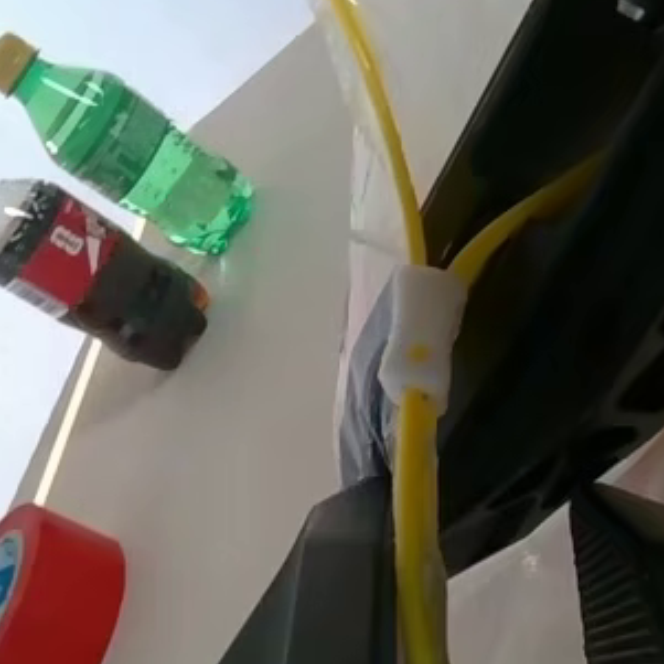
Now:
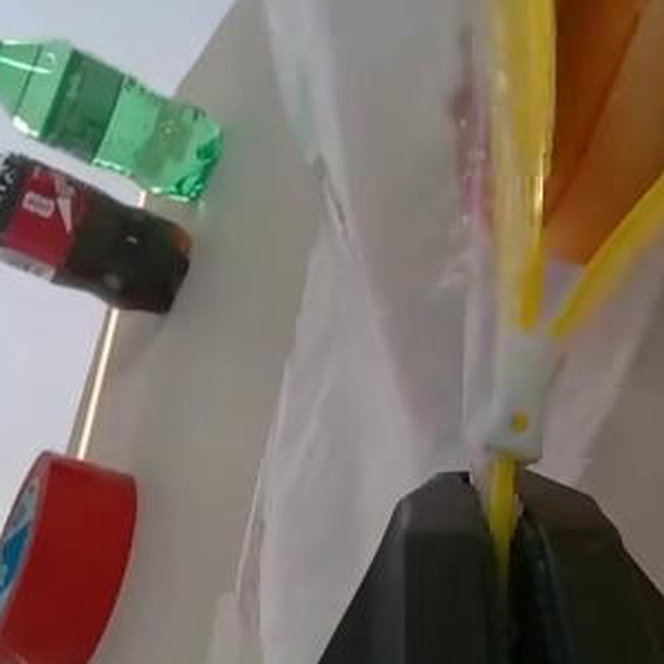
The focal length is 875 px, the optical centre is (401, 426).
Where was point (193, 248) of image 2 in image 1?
[210, 307]
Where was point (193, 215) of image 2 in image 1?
[212, 272]
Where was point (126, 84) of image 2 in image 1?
[169, 130]
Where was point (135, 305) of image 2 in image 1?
[141, 358]
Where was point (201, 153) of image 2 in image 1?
[230, 211]
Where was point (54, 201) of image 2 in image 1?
[83, 240]
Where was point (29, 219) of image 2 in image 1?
[54, 254]
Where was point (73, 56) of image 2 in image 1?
[124, 94]
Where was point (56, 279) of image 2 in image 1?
[65, 319]
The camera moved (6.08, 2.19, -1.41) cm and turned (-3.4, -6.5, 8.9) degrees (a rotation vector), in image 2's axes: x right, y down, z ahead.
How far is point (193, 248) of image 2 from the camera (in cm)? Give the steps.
Same point in image 1: (210, 307)
Lens distortion: small
With the camera's turn undone = (210, 307) rotated by (3.4, 6.5, -8.9) degrees = (291, 280)
Shift in x = 291 − 193 = 98 px
Pixels from centre = 291 − 401 = -110 px
Depth = (focal length × move right − pixels from centre × move ahead) ÷ shift = (875 × 6.08 − (-110) × (-1.41)) ÷ 98 = (5320 − 155.1) ÷ 98 = 5164.9 ÷ 98 = 52.7 cm
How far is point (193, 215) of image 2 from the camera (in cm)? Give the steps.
Same point in image 1: (212, 272)
Lens distortion: small
With the camera's turn undone = (212, 272) rotated by (3.4, 6.5, -8.9) degrees = (287, 245)
Shift in x = 287 − 193 = 94 px
Pixels from centre = 287 − 401 = -114 px
Depth = (focal length × move right − pixels from centre × move ahead) ÷ shift = (875 × 6.08 − (-114) × (-1.41)) ÷ 94 = (5320 − 160.74) ÷ 94 = 5159.26 ÷ 94 = 54.9 cm
